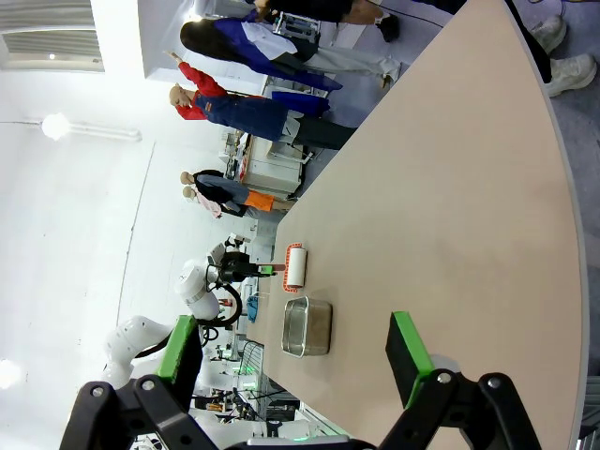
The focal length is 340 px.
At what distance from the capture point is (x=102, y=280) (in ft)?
13.096

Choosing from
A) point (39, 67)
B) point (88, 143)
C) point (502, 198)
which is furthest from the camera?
point (88, 143)

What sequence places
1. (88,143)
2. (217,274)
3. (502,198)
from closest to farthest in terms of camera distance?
(502,198), (217,274), (88,143)

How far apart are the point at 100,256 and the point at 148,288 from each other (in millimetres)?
803

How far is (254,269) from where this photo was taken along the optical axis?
994 mm

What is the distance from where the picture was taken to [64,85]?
11.390 feet

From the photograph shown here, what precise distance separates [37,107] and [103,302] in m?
3.009

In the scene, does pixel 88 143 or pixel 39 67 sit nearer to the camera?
pixel 39 67

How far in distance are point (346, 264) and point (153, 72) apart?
409.2 cm

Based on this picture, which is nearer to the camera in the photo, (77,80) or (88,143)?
(77,80)

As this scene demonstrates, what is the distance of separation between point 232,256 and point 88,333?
4.086 meters

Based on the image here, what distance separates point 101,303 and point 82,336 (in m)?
0.557

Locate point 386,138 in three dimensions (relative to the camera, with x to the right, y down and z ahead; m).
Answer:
(0.150, -0.164, 0.571)

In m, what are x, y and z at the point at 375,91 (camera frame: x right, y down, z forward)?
(0.558, -1.057, 2.380)

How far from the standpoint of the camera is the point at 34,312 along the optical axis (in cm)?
358.3

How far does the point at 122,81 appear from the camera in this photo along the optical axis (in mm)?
3583

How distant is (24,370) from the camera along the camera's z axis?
11.120 ft

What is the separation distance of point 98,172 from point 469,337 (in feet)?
16.317

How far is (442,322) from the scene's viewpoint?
357 millimetres

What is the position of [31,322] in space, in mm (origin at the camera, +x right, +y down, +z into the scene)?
(-3767, 1275, 3546)

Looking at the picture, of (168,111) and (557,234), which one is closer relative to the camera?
(557,234)

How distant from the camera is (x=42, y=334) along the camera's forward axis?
11.744 ft

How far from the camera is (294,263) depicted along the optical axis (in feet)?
2.938
